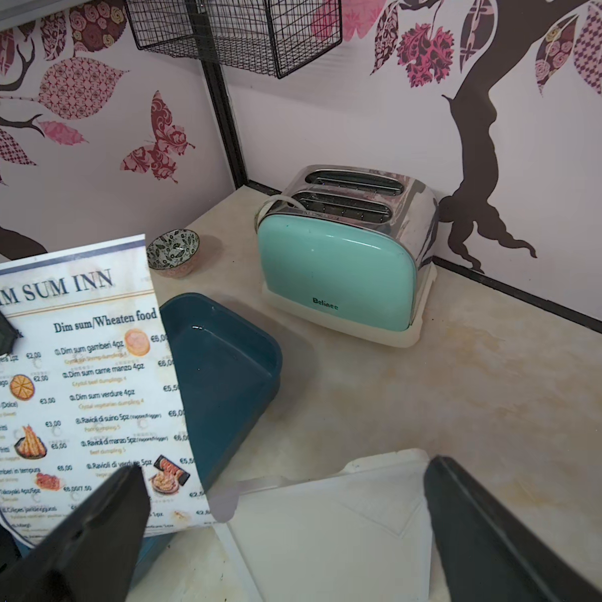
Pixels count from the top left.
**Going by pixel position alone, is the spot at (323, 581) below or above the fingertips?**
below

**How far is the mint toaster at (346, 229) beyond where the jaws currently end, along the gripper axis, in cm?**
36.9

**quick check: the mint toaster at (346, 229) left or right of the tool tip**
right

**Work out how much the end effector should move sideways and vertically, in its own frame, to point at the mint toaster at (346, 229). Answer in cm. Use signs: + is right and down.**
(7.6, 4.3)

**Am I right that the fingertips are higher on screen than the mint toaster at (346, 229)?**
no

